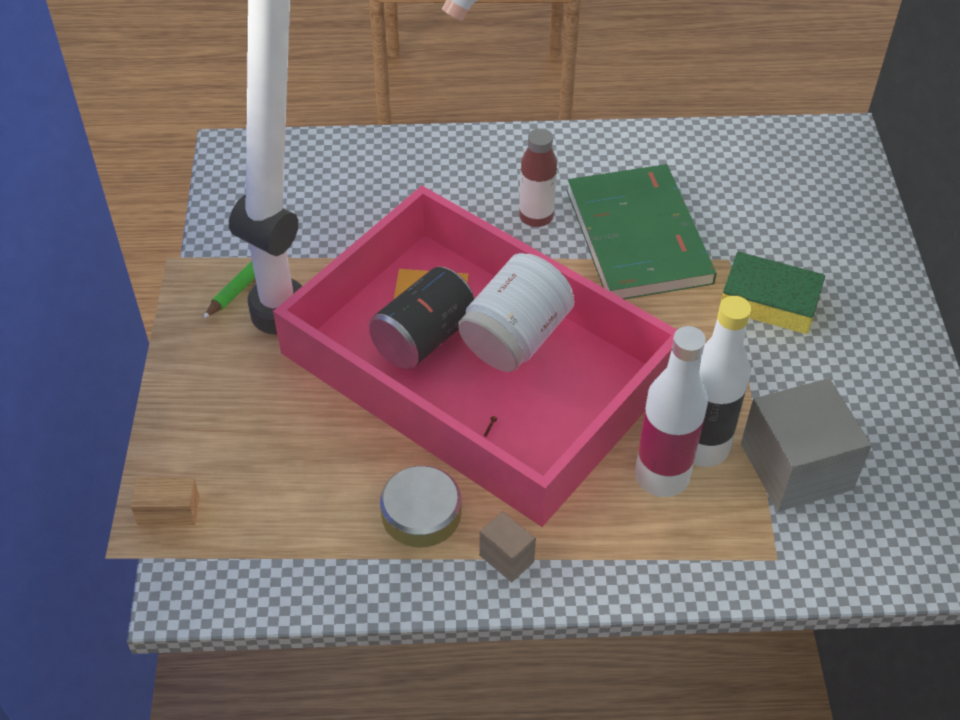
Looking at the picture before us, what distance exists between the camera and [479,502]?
140.7 cm

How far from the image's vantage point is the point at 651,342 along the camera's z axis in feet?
4.89

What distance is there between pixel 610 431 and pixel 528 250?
0.25m

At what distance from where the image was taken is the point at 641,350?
1.51m

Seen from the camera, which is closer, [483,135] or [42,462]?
[42,462]

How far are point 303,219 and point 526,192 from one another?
0.29 metres

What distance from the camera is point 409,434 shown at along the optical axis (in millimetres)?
1452

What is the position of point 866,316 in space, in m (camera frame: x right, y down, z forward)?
(0.463, -0.052, 1.575)

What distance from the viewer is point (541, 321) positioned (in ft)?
4.63

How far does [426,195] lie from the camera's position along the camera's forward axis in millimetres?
1593

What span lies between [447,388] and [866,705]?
85.8 centimetres

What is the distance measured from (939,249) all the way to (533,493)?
1.987 ft

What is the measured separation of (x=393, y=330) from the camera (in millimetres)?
1456

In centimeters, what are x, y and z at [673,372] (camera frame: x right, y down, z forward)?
(18.8, 1.2, 127.6)

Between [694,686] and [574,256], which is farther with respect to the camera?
[694,686]

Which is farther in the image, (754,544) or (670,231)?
(670,231)

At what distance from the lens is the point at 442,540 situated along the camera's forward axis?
1.37 meters
